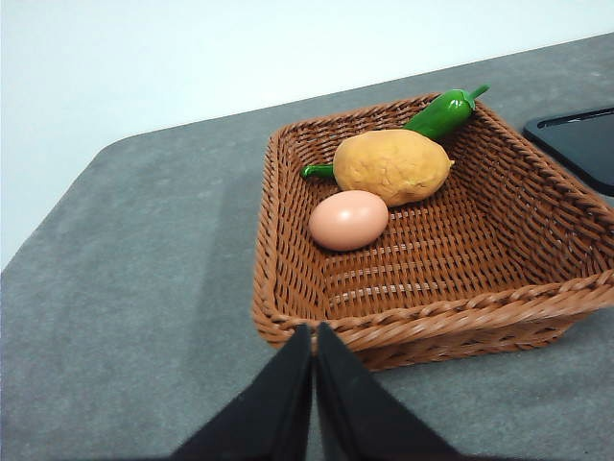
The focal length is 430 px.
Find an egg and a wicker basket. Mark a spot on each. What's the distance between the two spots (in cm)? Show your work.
Egg: at (348, 220), depth ≈ 30.8 cm
Wicker basket: at (489, 266), depth ≈ 29.1 cm
Difference in the image plane ≈ 9.7 cm
Depth difference = 30.8 - 29.1 = 1.7 cm
Distance = √(difference in the image plane² + depth difference²) = √(9.7² + 1.7²) = 9.8 cm
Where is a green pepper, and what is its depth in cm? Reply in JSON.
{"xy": [446, 112], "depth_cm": 37.5}
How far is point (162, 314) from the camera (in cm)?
32.4
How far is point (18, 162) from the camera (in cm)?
69.8
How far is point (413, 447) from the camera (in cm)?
6.8
